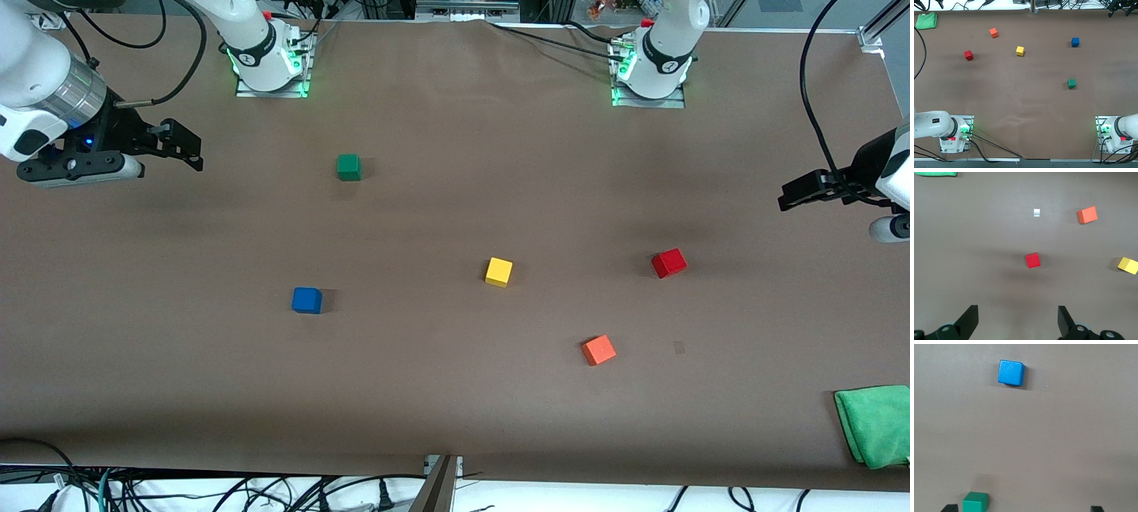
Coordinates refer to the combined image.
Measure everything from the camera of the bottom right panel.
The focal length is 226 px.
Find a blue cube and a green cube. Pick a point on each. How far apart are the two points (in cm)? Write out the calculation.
Blue cube: at (1011, 373), depth: about 49.4 cm
Green cube: at (975, 505), depth: about 55.4 cm
Gap in the image plane: about 32.7 cm
Depth gap = 55.4 - 49.4 = 6.0 cm
Straight-line distance = sqrt(gap in the image plane^2 + depth gap^2) = sqrt(32.7^2 + 6.0^2) = 33.2 cm
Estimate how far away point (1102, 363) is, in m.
0.53
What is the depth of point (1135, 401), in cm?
53.8
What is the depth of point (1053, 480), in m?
0.58
